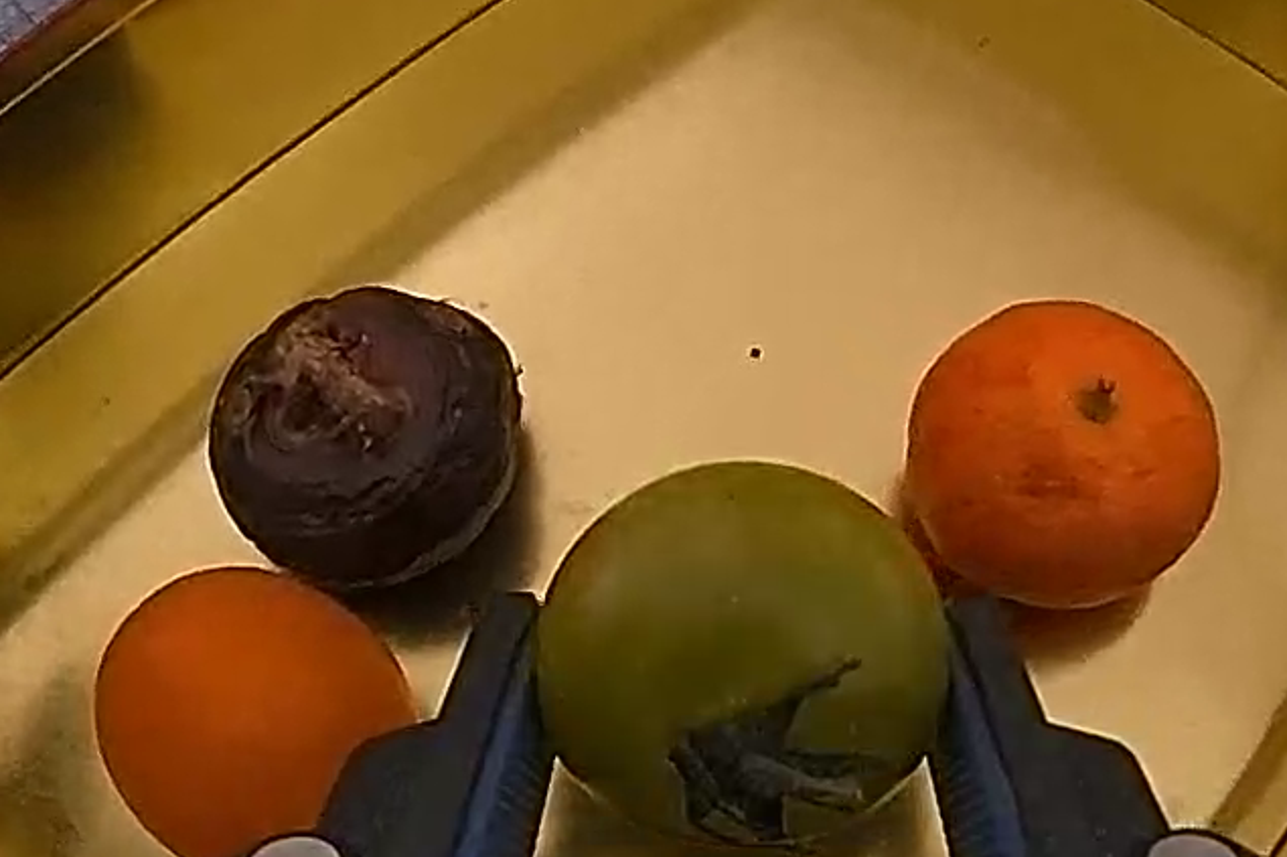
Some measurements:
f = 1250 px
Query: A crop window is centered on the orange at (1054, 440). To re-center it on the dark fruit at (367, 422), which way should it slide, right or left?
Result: left
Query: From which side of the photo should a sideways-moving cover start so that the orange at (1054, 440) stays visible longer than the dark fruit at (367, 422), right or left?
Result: left
